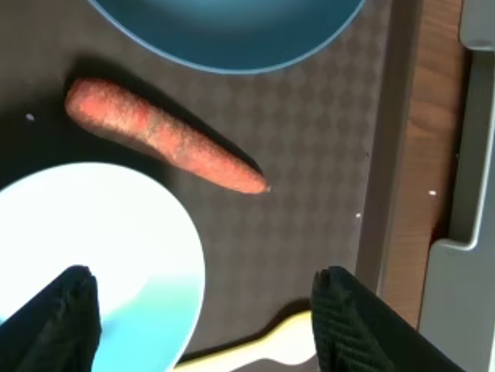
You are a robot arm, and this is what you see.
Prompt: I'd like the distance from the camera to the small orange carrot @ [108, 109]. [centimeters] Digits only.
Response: 24.4

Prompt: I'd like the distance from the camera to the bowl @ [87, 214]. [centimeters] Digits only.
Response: 25.6

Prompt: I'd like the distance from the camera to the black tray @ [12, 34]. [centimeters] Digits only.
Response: 24.4

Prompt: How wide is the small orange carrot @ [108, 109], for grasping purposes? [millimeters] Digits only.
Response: 20

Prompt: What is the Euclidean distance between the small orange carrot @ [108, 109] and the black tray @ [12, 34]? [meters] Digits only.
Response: 0.058

